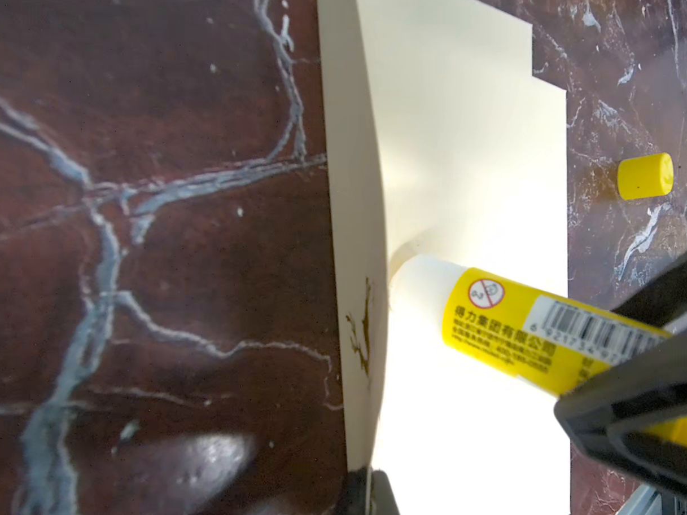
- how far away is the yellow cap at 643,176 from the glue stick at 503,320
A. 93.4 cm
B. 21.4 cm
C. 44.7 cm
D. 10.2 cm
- B. 21.4 cm
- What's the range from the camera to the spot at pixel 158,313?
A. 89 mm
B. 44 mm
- A. 89 mm
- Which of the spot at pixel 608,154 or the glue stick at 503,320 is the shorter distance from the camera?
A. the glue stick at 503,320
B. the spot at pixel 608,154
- A. the glue stick at 503,320
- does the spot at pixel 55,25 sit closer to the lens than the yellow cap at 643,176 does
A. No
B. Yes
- B. Yes
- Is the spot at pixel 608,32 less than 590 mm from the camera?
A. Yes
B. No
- A. Yes
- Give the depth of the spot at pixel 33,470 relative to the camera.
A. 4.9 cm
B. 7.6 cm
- B. 7.6 cm
